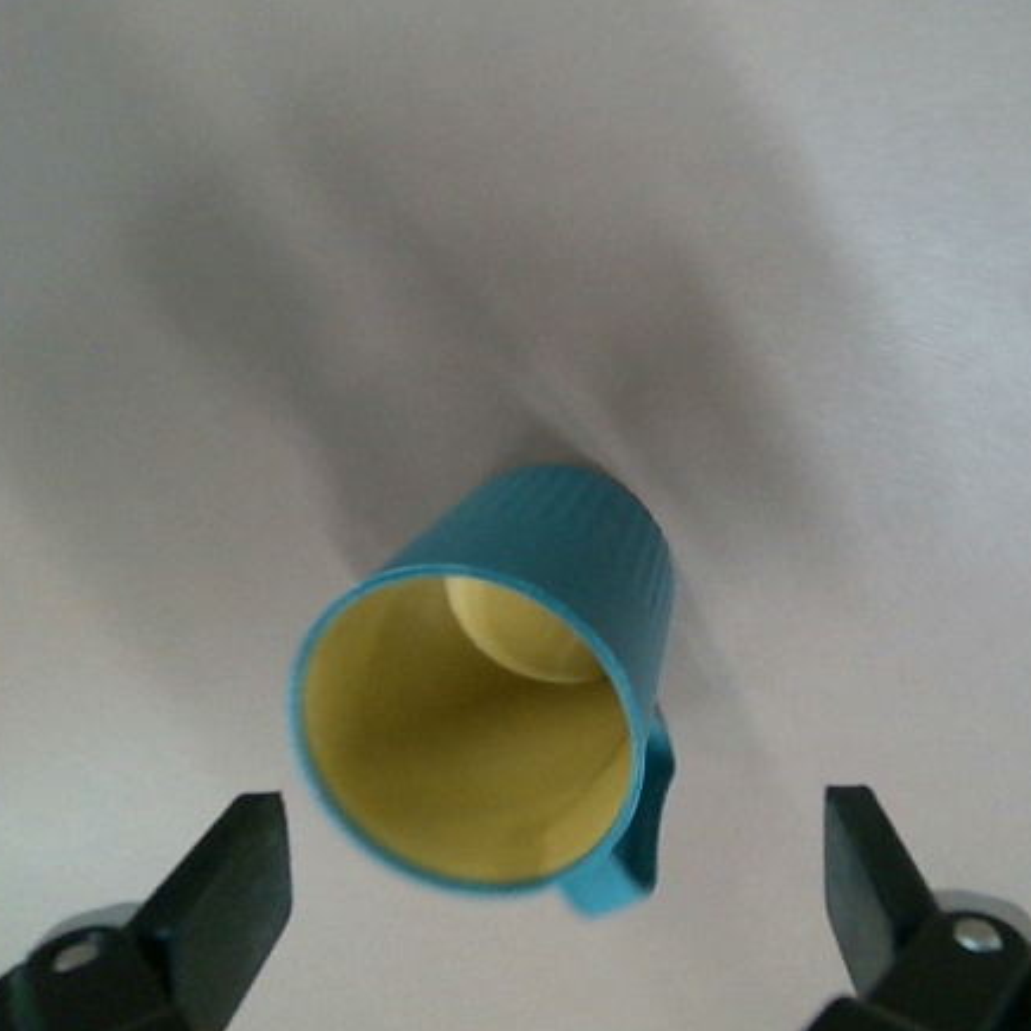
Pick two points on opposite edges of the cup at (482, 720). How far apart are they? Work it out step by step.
Actual size ≈ 9.8 cm
Endpoints: (482, 487), (482, 892)
Apparent size = 892 - 487 = 405 px
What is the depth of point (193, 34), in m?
0.253
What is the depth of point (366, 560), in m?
0.287
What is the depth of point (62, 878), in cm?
34.4
